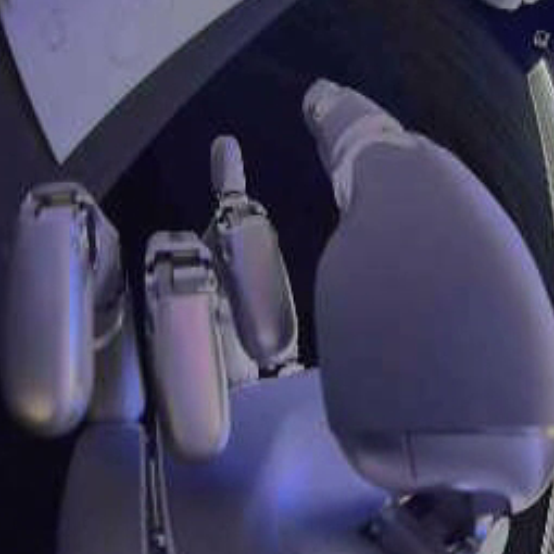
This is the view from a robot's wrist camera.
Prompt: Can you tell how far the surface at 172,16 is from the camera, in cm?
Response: 19cm

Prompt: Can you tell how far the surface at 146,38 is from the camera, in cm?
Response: 18cm

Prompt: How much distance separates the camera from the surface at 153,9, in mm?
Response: 166mm

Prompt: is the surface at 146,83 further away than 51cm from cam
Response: no

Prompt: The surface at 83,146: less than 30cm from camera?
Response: yes

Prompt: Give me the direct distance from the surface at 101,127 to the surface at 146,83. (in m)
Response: 0.06m

